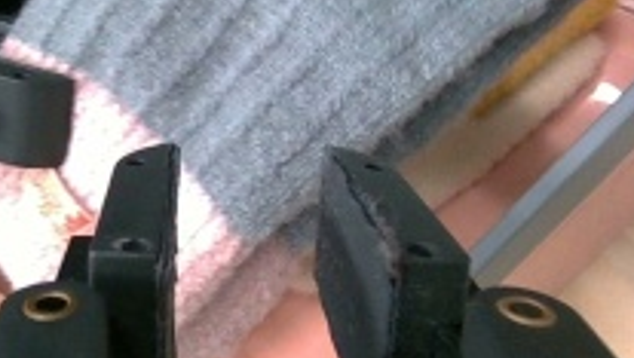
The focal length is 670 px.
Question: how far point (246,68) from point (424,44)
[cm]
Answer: roughly 4.1cm

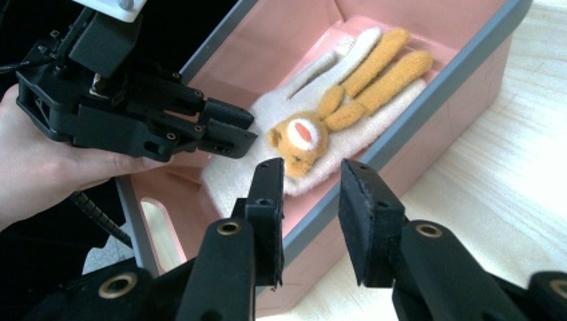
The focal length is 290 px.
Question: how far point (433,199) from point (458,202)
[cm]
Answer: roughly 1.4cm

